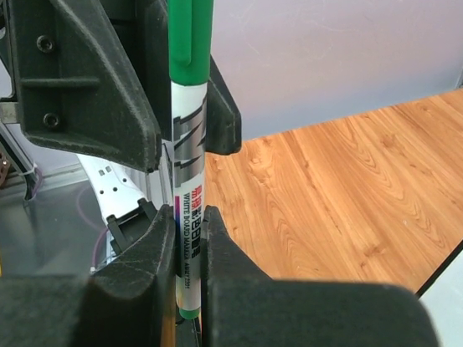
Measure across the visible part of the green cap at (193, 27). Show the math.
Physical span ≈ 1.0 cm
Endpoints: (168, 27), (211, 27)
Span in pixels = 211 − 168 = 43 px
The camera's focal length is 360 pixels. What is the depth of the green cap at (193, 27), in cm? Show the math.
Distance from the camera = focal length × physical span / span in pixels = 360 × 1.0 / 43 = 8.4 cm
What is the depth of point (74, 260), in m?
0.630
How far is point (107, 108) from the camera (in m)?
0.117
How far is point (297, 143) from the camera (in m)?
0.749
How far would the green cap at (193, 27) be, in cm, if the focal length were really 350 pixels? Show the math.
Distance from the camera = focal length × physical span / span in pixels = 350 × 1.0 / 43 = 8.1 cm
